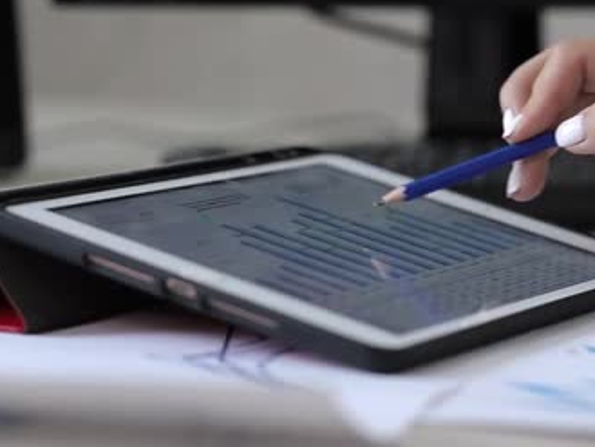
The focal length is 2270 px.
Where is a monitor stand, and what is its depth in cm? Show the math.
Location: (474, 66)
Opposite edges: (440, 136), (503, 8)
Apparent size = √((503 − 440)² + (136 − 8)²) = 143 px
True size ≈ 8.8 cm
Depth = focal length × true size / apparent size = 2270 × 8.8 / 143 = 139.7 cm
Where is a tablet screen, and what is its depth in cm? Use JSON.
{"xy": [349, 247], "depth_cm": 89.6}
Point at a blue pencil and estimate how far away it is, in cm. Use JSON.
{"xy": [543, 142], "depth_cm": 96.6}
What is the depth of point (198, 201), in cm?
91.9
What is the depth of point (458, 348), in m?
0.817
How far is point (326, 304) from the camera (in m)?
0.826
